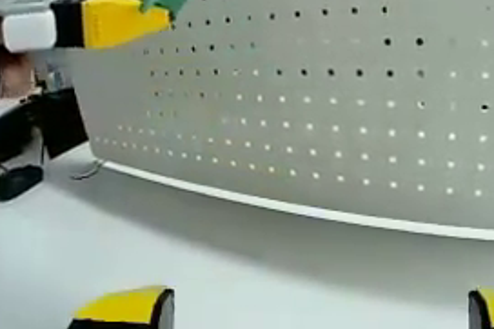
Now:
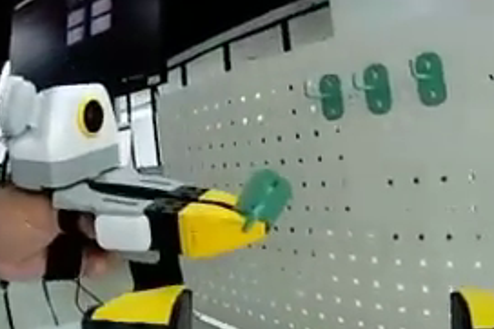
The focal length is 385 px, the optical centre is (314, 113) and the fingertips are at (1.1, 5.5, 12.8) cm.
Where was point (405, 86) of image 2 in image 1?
out of view
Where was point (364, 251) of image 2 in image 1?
[247, 68]
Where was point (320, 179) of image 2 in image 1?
out of view
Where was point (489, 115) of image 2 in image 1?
out of view
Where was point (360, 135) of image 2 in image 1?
out of view
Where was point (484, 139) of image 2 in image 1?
out of view
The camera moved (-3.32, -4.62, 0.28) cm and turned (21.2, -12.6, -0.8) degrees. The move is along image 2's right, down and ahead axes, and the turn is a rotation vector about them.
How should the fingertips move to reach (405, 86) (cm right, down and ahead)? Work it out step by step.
In image 1: out of view, so can't triangulate
Estimated depth ~ 32.7 cm
Right of the camera ~ 8.0 cm
Down from the camera ~ -2.4 cm
Offset = (right, down, depth) - fingertips = (8.0, -2.4, 32.7) - (1.1, 5.5, 12.8) = (6.9, -7.9, 19.9) cm
Would closing now pinch that exact spot? no
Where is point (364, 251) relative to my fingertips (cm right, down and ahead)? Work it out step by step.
In image 1: (247, 68)
Lens distortion: too large to triangulate
Estimated depth ~ 35.9 cm
Right of the camera ~ 4.9 cm
Down from the camera ~ 13.6 cm
Offset = (right, down, depth) - fingertips = (4.9, 13.6, 35.9) - (1.1, 5.5, 12.8) = (3.8, 8.1, 23.1) cm
Would closing now pinch that exact spot? no
